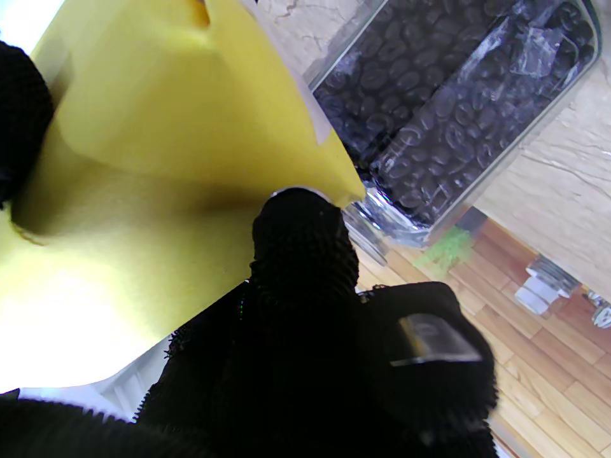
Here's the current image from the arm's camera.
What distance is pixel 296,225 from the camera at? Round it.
3 in
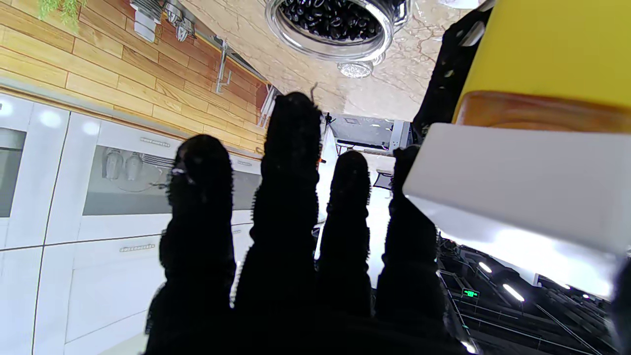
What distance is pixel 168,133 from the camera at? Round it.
23 in
